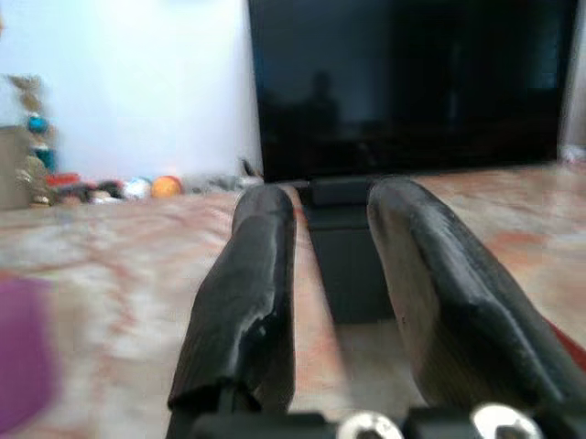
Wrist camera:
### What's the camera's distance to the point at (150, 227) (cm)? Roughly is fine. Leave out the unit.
64

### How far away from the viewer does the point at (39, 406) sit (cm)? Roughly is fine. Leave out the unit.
24

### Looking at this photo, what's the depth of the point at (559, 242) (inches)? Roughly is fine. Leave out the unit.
19

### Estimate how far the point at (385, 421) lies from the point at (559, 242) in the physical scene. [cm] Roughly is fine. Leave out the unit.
55

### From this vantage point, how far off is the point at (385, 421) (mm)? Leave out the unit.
52

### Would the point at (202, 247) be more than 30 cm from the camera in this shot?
yep

